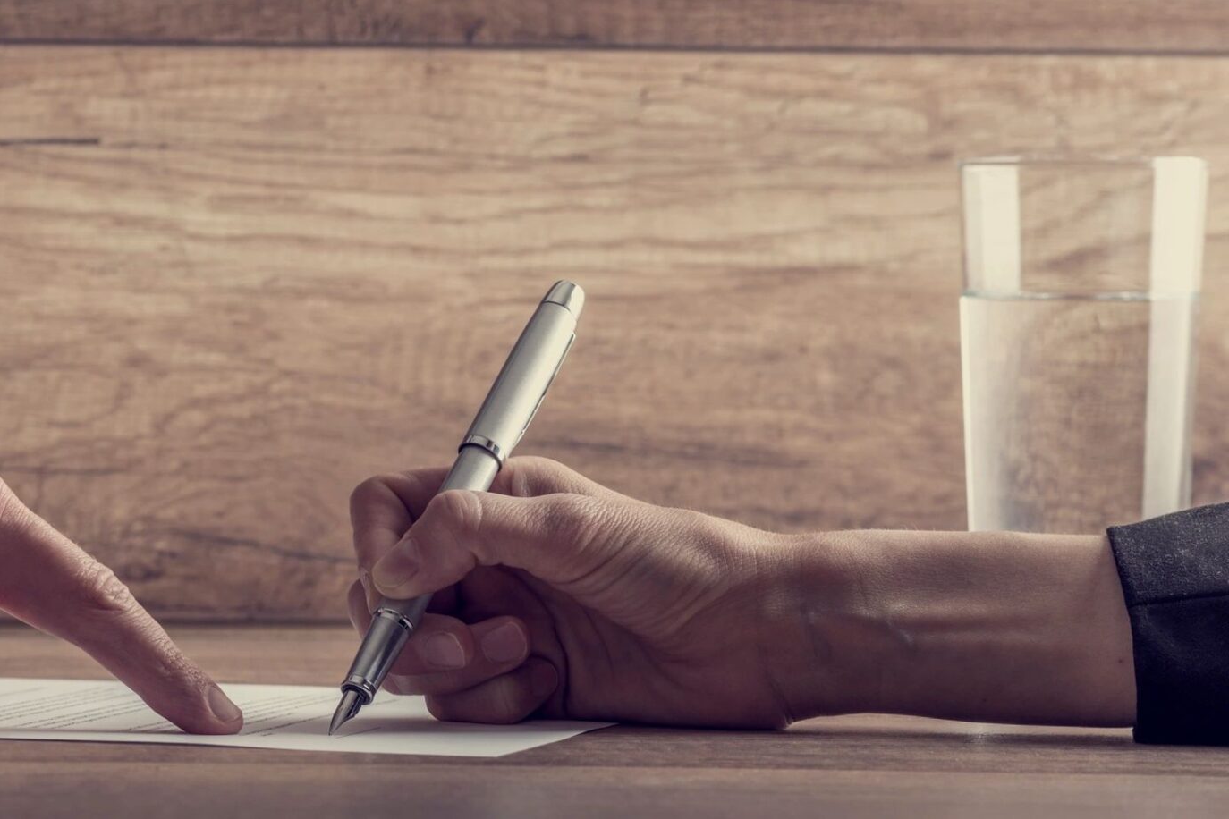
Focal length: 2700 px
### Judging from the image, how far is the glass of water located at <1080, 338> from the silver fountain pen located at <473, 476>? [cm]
Straight line: 23.0cm.

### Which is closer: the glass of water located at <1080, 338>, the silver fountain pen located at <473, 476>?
It looks like the silver fountain pen is nearer.

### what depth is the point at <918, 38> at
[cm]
The point at <918, 38> sits about 95.6cm away.

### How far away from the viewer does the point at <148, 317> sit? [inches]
The camera is 36.8in from the point at <148, 317>.

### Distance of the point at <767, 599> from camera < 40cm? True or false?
false

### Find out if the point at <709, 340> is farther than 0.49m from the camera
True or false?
true

